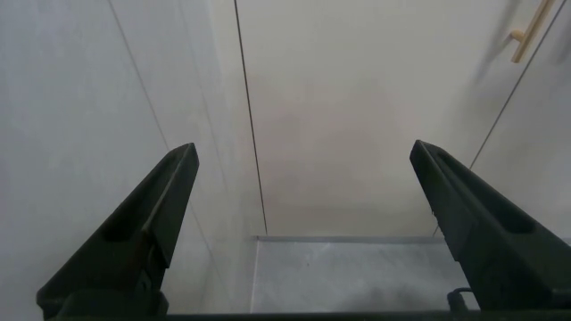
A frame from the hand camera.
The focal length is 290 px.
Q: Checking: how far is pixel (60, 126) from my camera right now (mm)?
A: Approx. 133 mm.
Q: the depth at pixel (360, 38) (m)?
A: Approx. 0.404 m.
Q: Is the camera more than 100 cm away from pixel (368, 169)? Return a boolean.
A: False
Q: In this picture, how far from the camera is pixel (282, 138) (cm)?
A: Approx. 53.0 cm.
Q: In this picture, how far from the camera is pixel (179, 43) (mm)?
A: Approx. 279 mm.
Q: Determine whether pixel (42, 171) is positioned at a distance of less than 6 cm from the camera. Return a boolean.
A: False
